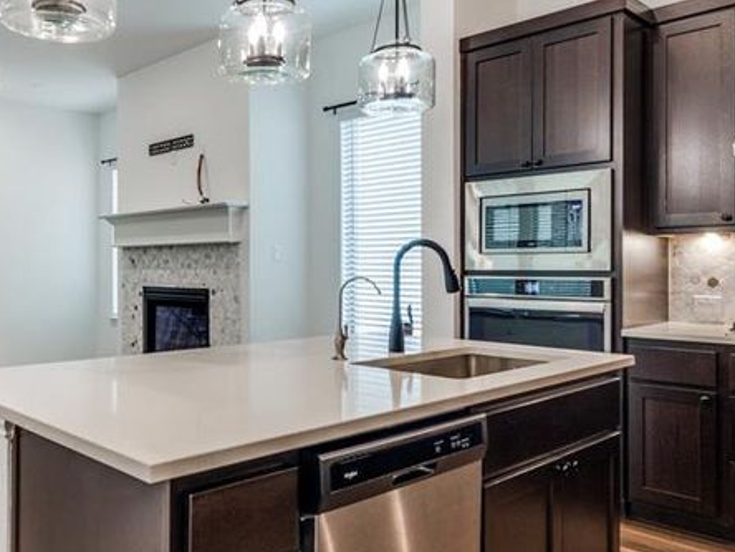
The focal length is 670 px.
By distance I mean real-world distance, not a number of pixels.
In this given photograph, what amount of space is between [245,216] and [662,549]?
339 centimetres

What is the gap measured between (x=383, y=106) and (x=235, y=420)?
1814 millimetres

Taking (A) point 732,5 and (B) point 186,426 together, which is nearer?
(B) point 186,426

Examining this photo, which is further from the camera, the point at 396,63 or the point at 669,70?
the point at 669,70

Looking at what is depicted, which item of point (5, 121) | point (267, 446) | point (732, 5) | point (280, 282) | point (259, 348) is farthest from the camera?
point (5, 121)

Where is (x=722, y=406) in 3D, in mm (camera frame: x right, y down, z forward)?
(1479, 571, 3309)

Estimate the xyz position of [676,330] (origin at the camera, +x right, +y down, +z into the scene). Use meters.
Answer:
(1.40, 0.26, 3.58)

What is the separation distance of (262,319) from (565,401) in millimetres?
3383

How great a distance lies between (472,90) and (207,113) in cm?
243

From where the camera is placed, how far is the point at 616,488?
252 centimetres

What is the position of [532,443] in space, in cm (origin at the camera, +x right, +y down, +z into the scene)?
(44, 47, 203)

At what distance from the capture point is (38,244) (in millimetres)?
7134

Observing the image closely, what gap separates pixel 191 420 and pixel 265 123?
424 centimetres

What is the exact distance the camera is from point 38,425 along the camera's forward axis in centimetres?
123

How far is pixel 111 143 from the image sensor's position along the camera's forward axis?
755 centimetres

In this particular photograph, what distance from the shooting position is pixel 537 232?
12.3 feet

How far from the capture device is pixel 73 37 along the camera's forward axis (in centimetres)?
207

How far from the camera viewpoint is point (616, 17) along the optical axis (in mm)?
3537

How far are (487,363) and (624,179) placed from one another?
4.70 ft

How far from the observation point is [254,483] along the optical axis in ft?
3.99

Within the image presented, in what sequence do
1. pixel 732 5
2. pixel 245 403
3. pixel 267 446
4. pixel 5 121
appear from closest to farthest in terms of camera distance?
pixel 267 446, pixel 245 403, pixel 732 5, pixel 5 121

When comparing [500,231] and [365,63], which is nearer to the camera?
[365,63]

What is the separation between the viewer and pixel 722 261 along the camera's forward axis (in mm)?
3870
